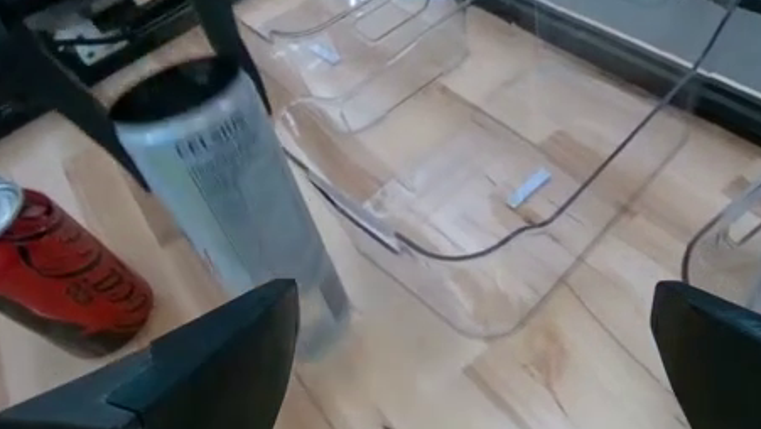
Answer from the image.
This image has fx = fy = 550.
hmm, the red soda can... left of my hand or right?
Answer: Left.
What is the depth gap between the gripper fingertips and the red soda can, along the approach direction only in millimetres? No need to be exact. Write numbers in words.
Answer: One hundred seventy-one millimetres.
